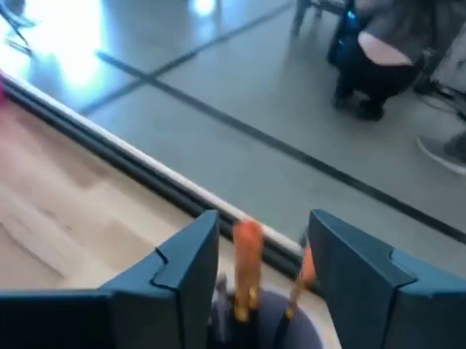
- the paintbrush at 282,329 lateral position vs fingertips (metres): right by 0.01
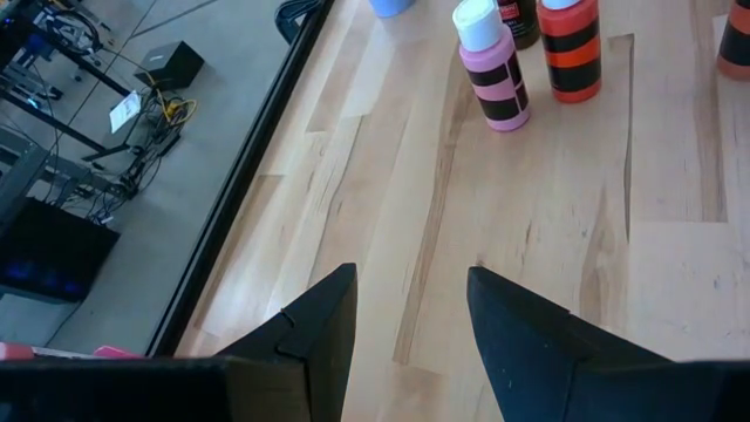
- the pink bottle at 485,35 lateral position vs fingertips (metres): right by 0.05
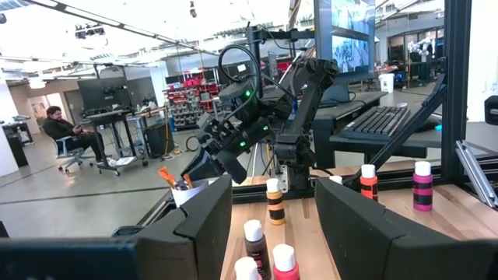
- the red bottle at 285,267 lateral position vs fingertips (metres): right by 0.03
